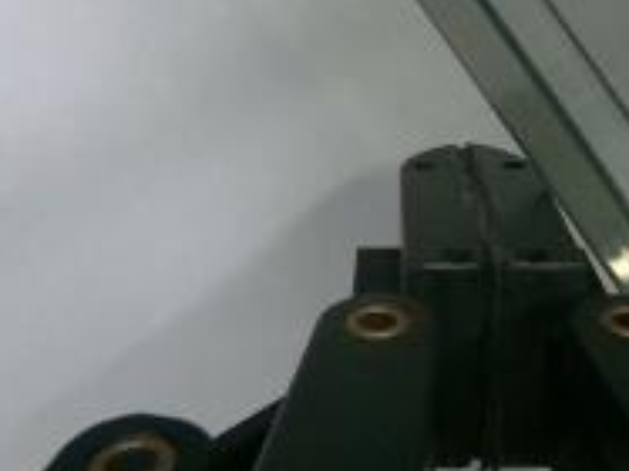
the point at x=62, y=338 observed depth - 105 millimeters
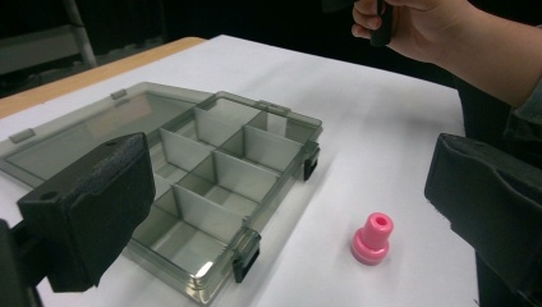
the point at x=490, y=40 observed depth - 258 millimeters
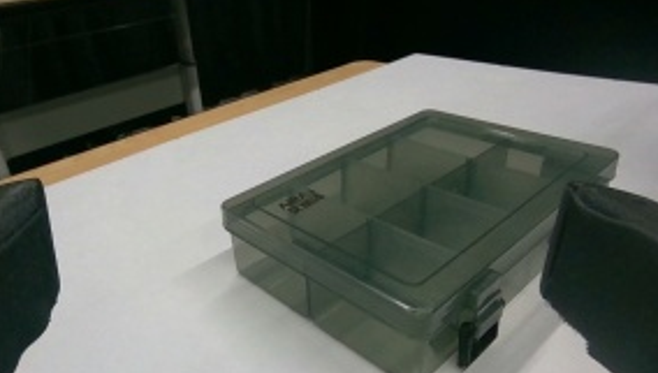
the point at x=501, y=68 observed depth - 679 millimeters
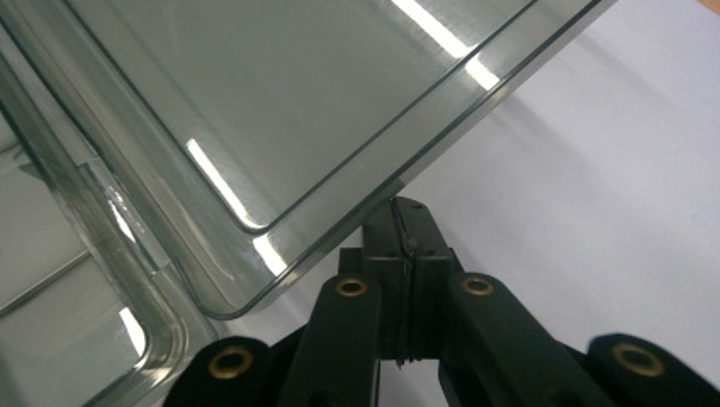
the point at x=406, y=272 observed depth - 78 millimeters
